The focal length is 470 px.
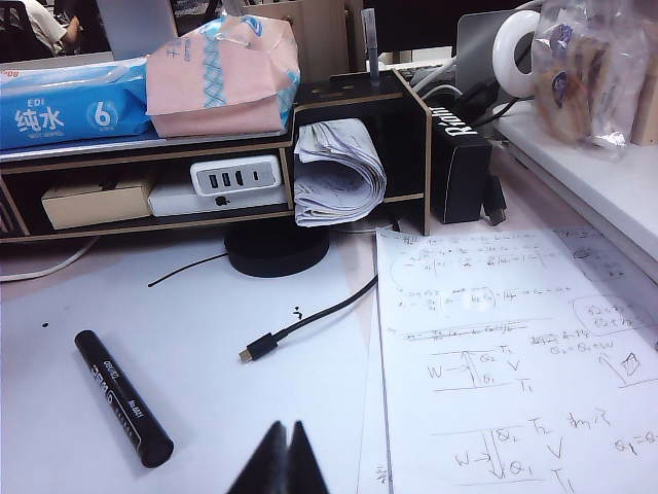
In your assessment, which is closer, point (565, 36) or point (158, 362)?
point (158, 362)

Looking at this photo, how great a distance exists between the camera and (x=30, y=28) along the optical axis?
9.943ft

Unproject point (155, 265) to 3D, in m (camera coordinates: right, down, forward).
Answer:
(-0.173, 0.019, 0.453)

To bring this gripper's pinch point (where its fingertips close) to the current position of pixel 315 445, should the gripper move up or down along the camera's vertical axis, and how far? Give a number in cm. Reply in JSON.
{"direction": "down", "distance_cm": 7.6}

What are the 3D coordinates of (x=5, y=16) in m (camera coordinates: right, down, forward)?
(-2.093, -1.451, 2.944)

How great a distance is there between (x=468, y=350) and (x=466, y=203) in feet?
0.60

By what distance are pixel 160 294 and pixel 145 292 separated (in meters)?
0.02

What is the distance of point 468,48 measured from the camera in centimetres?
60.5

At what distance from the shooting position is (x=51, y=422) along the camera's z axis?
0.30m

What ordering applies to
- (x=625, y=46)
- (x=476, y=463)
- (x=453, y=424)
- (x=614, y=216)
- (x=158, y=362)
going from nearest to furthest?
(x=476, y=463) < (x=453, y=424) < (x=158, y=362) < (x=614, y=216) < (x=625, y=46)

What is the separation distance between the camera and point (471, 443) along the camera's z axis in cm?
25.7

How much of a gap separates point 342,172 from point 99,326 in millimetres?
244

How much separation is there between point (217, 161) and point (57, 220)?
0.529 feet

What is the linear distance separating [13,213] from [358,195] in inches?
12.14

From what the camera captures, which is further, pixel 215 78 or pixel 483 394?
pixel 215 78

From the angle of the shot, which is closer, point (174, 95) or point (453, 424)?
point (453, 424)

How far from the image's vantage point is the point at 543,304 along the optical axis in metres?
0.35

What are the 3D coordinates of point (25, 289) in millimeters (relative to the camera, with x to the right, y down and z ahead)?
(-287, 41, 435)

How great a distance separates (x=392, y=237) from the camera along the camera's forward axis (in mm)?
453

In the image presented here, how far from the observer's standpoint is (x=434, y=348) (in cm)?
32.1

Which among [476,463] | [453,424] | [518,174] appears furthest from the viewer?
[518,174]

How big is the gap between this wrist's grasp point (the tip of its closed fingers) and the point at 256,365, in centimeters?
23.7

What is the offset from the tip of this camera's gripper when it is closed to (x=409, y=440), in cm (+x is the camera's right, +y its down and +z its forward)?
(5.0, 7.1, 16.3)

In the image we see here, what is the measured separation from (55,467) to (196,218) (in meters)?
0.23

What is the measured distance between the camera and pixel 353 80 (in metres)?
0.55

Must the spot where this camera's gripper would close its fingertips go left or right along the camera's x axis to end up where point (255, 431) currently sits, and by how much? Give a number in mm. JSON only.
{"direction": "left", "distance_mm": 38}

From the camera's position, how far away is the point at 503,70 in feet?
1.66
